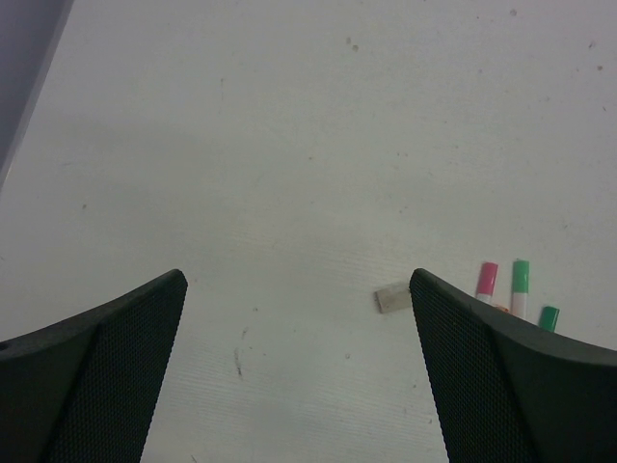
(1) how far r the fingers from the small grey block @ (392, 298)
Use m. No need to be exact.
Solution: 0.20
